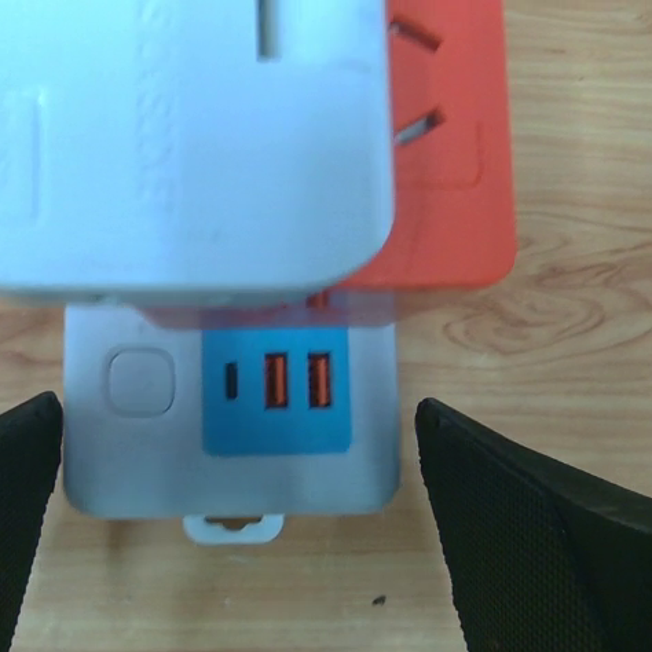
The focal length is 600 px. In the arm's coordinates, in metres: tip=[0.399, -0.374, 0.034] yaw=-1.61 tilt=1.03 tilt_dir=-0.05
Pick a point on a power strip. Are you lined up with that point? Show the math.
Power strip: pixel (234, 422)
Where the gripper would land, going straight down: (236, 409)
Offset right in the image ~ -0.001 m
Offset up in the image ~ -0.003 m
Image right, in the arm's axes = (cos(yaw), sin(yaw)) = (cos(-1.61), sin(-1.61)) = (-0.039, -0.999)
Image up, in the arm's axes = (-sin(yaw), cos(yaw)) = (0.999, -0.039)
Move = offset right * image right + offset up * image up = -0.001 * (-0.039, -0.999) + (-0.003) * (0.999, -0.039) = (-0.003, 0.001) m
Goal = tip + move = (0.399, -0.374) + (-0.003, 0.001) = (0.396, -0.373) m
Distance to move = sqrt((-0.003)**2 + 0.001**2) = 0.003 m
Lined up (within 0.02 m)? 0.003 < 0.02, so yes
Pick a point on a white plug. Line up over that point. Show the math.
White plug: pixel (128, 147)
Where the gripper would land, going straight down: (236, 409)
Offset right in the image ~ -0.013 m
Offset up in the image ~ 0.024 m
Image right, in the arm's axes = (cos(yaw), sin(yaw)) = (cos(-1.61), sin(-1.61)) = (-0.039, -0.999)
Image up, in the arm's axes = (-sin(yaw), cos(yaw)) = (0.999, -0.039)
Move = offset right * image right + offset up * image up = -0.013 * (-0.039, -0.999) + 0.024 * (0.999, -0.039) = (0.024, 0.012) m
Goal = tip + move = (0.399, -0.374) + (0.024, 0.012) = (0.423, -0.362) m
Distance to move = sqrt(0.024**2 + 0.012**2) = 0.027 m
Already lined up (within 0.02 m)? 0.027 >= 0.02, so no
